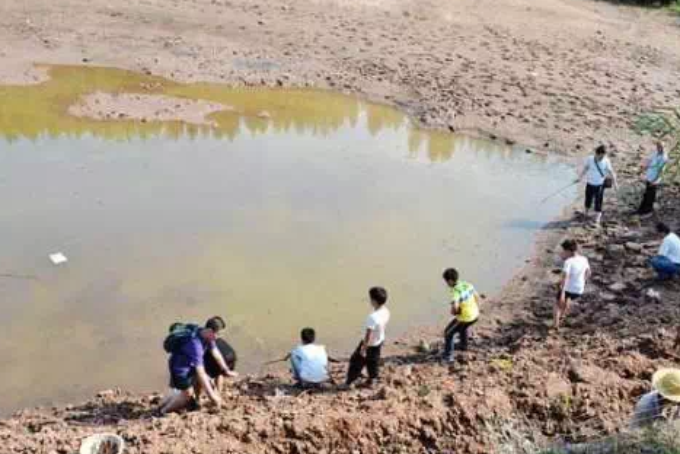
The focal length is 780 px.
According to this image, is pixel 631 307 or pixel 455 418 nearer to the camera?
pixel 455 418

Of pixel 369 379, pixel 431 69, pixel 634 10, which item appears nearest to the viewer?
pixel 369 379

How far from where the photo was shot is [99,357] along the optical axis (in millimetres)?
10093

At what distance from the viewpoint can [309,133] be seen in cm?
1733

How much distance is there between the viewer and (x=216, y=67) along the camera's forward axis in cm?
2015

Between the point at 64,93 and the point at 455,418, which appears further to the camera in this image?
the point at 64,93

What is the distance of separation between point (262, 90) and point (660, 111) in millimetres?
9962

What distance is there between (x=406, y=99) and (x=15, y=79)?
9348mm

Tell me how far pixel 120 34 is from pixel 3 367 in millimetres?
14026

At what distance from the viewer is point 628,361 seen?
363 inches

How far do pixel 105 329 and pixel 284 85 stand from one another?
10.5m

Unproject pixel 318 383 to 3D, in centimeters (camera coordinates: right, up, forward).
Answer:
(-26, -188, 941)

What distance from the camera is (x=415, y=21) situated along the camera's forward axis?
2496 centimetres

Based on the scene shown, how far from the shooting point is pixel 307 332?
9.07 m

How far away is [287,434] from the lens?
786cm

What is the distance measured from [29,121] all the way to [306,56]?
7.71m

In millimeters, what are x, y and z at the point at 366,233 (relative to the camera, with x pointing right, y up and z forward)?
(448, -111, 13284)

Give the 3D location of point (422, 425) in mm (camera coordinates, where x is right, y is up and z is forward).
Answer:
(870, -2081, 8177)

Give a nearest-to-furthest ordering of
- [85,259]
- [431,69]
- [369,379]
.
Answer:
1. [369,379]
2. [85,259]
3. [431,69]

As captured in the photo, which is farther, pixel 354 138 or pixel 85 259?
pixel 354 138

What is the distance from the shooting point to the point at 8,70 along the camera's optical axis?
1901 centimetres

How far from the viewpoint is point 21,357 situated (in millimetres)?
10009

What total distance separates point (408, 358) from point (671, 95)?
1380 cm
